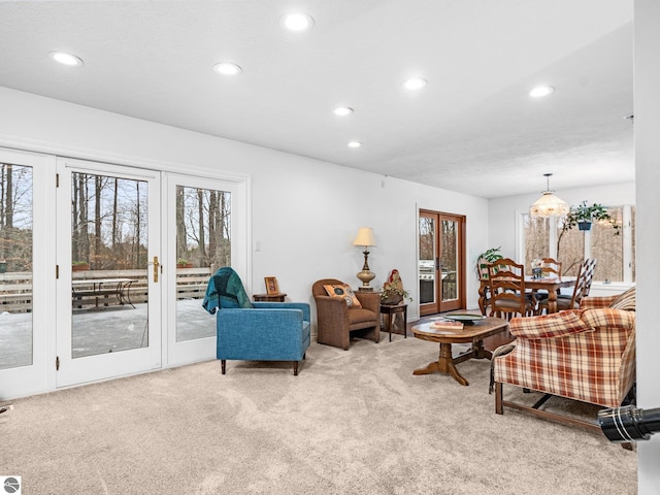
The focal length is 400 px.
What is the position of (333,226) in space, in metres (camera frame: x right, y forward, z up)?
(0.05, 5.39, 0.29)

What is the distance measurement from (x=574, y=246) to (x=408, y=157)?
13.9 ft

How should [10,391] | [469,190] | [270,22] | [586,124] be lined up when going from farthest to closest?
[469,190]
[586,124]
[10,391]
[270,22]

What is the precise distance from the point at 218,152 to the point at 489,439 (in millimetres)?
3571

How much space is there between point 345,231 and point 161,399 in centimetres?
326

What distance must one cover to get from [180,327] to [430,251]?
4.71 m

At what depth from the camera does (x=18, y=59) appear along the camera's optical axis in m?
2.58

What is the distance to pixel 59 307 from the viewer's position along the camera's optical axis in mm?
3268

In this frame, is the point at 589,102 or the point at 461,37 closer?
the point at 461,37

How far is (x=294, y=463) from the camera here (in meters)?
2.07

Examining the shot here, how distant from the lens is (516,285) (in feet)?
17.0

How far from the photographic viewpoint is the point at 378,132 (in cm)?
414

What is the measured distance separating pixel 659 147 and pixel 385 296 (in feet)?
15.4

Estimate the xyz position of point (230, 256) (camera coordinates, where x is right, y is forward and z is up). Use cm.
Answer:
(-110, 442, -10)

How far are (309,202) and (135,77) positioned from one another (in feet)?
8.54

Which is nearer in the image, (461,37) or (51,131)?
(461,37)

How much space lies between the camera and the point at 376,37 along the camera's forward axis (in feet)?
7.70

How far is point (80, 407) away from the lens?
286cm

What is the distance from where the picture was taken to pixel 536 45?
7.92 ft

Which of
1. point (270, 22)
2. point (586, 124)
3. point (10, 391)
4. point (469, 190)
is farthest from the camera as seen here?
point (469, 190)

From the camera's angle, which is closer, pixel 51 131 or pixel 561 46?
pixel 561 46

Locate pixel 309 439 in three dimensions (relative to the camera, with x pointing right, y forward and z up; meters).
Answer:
(-0.12, 2.34, -1.13)

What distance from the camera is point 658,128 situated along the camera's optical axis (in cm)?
81
